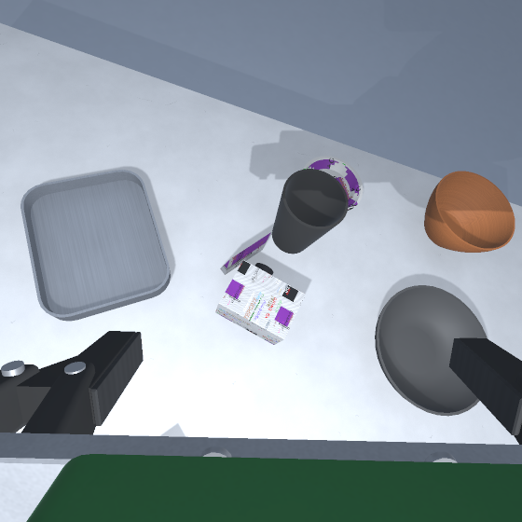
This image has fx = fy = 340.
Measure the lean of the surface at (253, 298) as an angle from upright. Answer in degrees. 90°.
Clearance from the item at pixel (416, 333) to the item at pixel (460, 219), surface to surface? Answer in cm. 6.3 centimetres.
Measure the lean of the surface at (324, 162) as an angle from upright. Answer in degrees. 43°.
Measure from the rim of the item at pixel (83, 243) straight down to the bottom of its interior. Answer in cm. 1.8 centimetres.
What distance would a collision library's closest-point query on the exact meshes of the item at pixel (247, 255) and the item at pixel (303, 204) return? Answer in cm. 1.2 centimetres.
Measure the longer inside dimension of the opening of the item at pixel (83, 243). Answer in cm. 15.5 centimetres.
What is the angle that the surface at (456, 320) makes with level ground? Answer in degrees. 55°.
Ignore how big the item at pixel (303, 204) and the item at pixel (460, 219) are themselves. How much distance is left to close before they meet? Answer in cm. 14.4 centimetres.
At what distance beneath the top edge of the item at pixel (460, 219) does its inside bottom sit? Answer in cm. 6.0 centimetres.
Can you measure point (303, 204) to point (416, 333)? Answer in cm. 21.7 centimetres.
